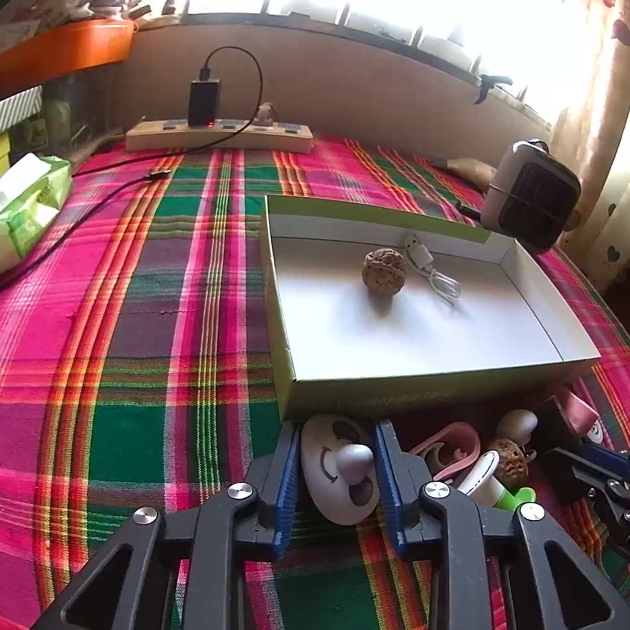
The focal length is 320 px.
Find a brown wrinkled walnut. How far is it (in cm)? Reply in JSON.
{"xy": [386, 267], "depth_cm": 18.4}
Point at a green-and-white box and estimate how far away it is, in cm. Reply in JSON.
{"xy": [349, 350], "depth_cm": 16.9}
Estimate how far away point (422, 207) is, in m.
0.33
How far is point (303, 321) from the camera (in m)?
0.17
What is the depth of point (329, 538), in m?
0.11
